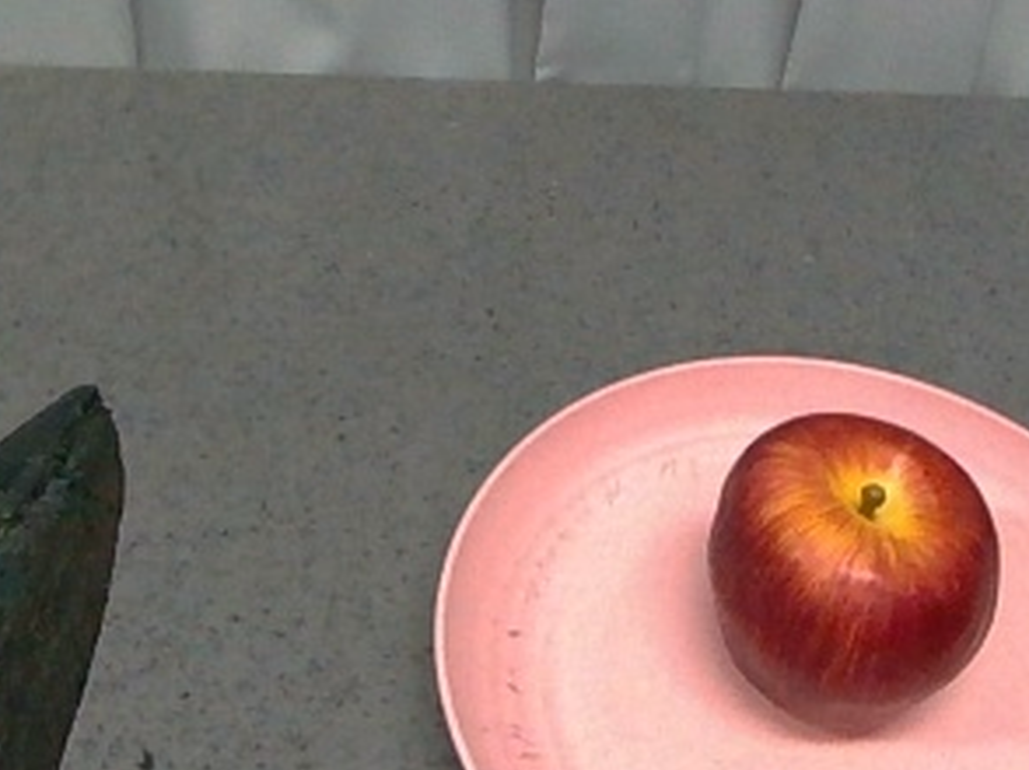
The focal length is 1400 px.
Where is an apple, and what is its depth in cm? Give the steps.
Pixel: (852, 572)
Opposite edges: (740, 458), (955, 673)
Size in pixels = sqrt((955 - 740)^2 + (673 - 458)^2) = 304 px
Physical size ≈ 7.8 cm
Depth = focal length * physical size / size in pixels = 1400 * 7.8 / 304 = 35.9 cm
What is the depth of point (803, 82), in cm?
71.2
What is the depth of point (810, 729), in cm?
39.2
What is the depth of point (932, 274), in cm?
59.0
